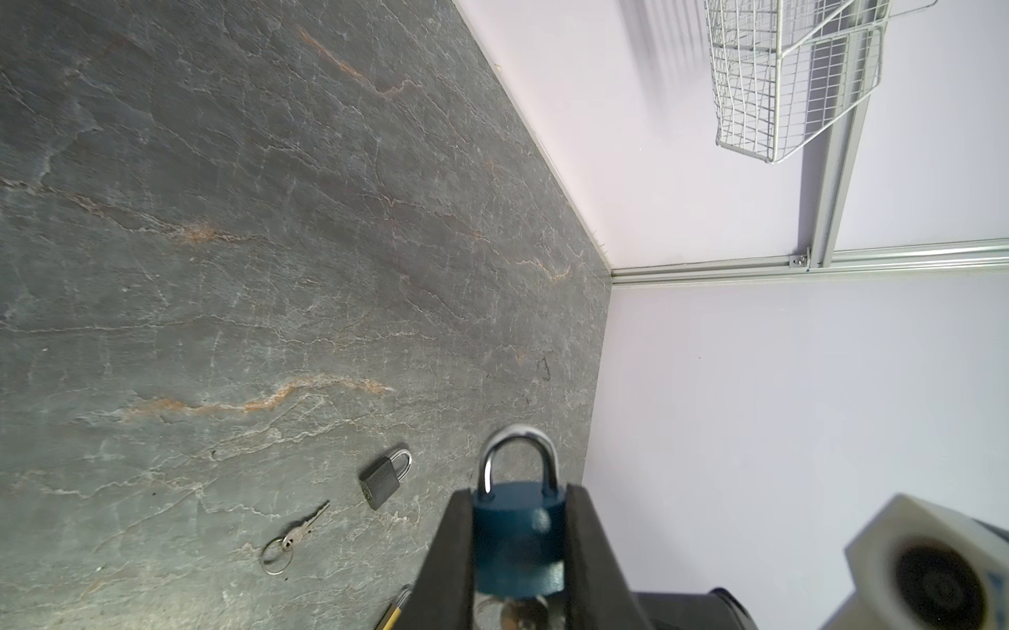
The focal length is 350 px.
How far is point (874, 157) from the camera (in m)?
0.48
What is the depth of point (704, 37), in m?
0.42
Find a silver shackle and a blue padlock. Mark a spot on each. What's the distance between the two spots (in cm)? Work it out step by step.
Silver shackle: at (544, 442), depth ≈ 9.1 cm
Blue padlock: at (516, 508), depth ≈ 8.3 cm
Offset in the image plane ≈ 1.4 cm
Depth offset = 9.1 - 8.3 = 0.8 cm
Straight-line distance = sqrt(offset in the image plane^2 + depth offset^2) = sqrt(1.4^2 + 0.8^2) = 1.6 cm
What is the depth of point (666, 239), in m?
0.75
